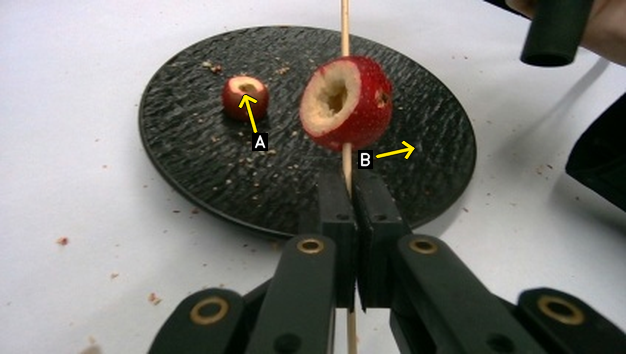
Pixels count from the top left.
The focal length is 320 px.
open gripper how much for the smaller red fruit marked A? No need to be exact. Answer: Maybe 3 cm.
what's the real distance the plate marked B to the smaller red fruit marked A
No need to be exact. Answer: Around 11 cm, point to point.
